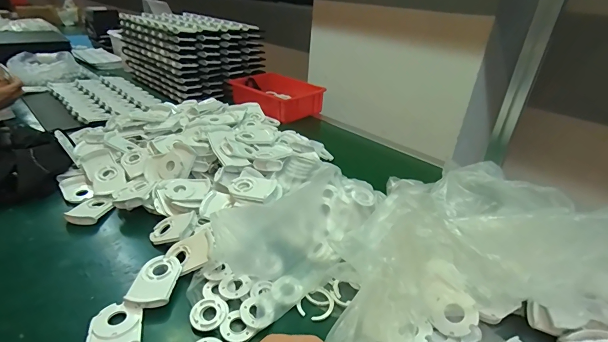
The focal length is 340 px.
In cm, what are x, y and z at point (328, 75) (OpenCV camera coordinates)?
(12.1, -47.5, 167.4)

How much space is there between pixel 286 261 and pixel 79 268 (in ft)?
1.005

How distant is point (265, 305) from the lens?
0.437 meters

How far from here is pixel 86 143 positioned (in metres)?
0.769

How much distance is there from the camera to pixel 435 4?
4.401 ft

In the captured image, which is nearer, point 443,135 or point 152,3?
point 443,135

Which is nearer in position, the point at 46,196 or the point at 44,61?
the point at 46,196

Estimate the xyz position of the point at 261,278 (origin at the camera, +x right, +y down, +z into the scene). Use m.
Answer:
(-0.062, 0.157, 0.494)

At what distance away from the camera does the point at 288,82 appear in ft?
4.430

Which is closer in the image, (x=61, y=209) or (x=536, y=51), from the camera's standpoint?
(x=61, y=209)

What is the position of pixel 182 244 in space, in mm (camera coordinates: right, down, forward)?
(-188, 114, 523)

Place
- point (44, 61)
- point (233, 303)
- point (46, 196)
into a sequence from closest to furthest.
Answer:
point (233, 303) < point (46, 196) < point (44, 61)

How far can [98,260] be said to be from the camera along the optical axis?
518 mm

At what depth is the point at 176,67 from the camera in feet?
3.796

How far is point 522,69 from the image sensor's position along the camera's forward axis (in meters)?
0.728

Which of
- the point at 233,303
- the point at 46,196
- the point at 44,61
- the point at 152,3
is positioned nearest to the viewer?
the point at 233,303

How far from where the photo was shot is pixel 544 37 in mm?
676

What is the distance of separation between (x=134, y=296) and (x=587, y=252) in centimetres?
55.4

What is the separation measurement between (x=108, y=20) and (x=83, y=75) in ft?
2.999

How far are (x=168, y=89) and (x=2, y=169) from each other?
68.0cm

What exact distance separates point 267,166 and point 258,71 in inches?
31.99

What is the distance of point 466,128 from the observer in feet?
4.108

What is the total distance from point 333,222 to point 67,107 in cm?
111.0
